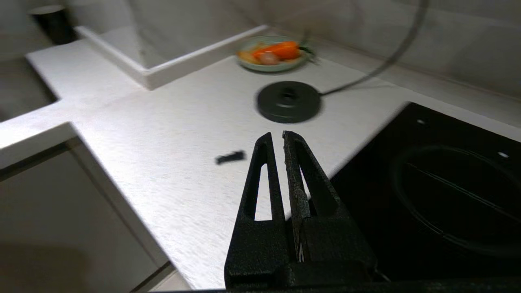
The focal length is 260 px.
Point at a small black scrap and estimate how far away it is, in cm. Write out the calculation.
Location: (237, 156)
Edge pixels: (215, 160), (245, 154)
Size in pixels = sqrt((245 - 215)^2 + (160 - 154)^2) = 31 px
Actual size ≈ 3.8 cm
Distance = focal length * actual size / size in pixels = 260 * 3.8 / 31 = 31.9 cm
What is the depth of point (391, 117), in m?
0.425
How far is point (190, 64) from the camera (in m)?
0.493
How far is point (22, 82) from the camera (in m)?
0.650
